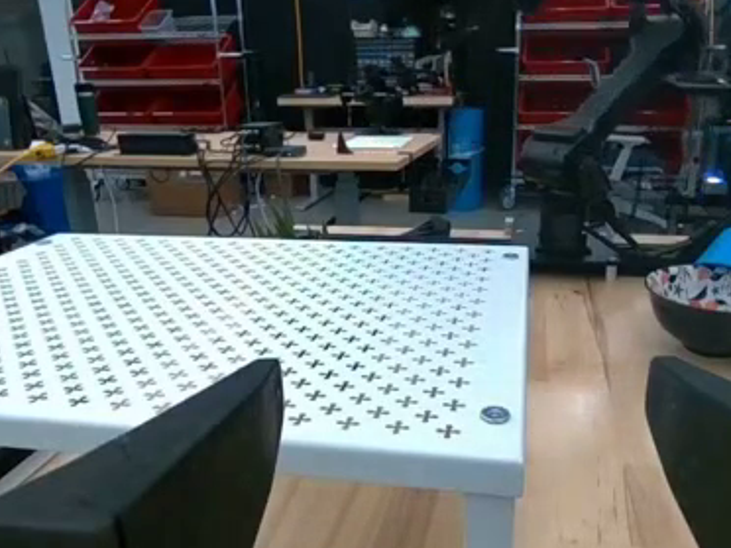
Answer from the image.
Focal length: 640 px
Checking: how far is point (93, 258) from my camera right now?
Point (93, 258) sits 394 mm from the camera.
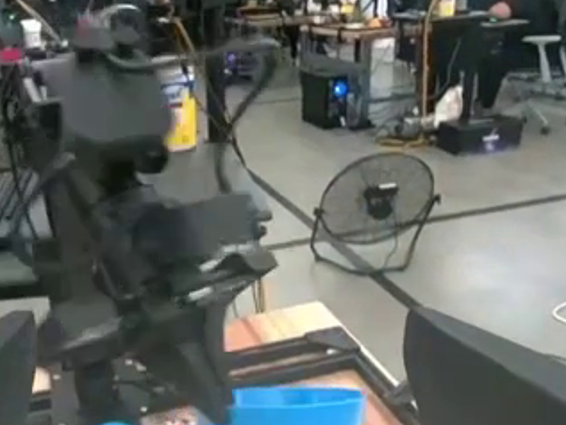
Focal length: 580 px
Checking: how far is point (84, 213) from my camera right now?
Point (84, 213) sits 363 mm from the camera.
